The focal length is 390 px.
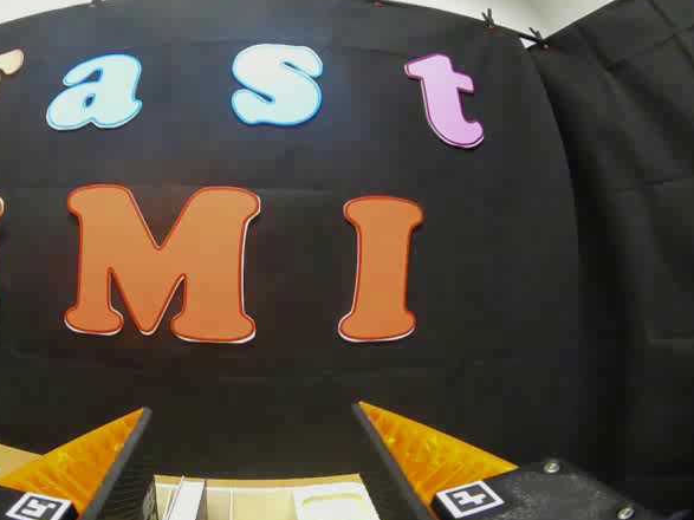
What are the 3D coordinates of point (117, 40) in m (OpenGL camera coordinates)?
(-0.474, 0.578, -0.601)

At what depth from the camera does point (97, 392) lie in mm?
590

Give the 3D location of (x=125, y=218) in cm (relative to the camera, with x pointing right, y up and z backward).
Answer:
(-39.2, 8.7, -59.1)

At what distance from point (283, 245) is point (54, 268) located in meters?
0.447

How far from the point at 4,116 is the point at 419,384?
1135mm

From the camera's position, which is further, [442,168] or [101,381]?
[442,168]

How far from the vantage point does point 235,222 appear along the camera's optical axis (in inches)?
25.31

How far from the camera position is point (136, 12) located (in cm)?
61.3

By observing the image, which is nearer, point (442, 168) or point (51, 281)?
point (51, 281)

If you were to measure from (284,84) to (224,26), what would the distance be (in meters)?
0.234

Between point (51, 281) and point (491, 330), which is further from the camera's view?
point (491, 330)

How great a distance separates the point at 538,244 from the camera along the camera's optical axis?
83.1cm

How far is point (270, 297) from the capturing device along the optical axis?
667 millimetres

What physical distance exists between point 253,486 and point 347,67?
1024mm

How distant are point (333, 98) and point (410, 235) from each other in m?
0.345

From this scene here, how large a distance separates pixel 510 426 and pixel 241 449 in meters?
0.656

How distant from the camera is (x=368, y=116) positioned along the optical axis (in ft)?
2.377

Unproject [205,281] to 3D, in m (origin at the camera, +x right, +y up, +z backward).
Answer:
(-0.248, -0.045, -0.632)

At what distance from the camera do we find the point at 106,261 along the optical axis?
1.911 ft

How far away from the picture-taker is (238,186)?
2.133 ft

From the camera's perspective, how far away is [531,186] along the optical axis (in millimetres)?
832
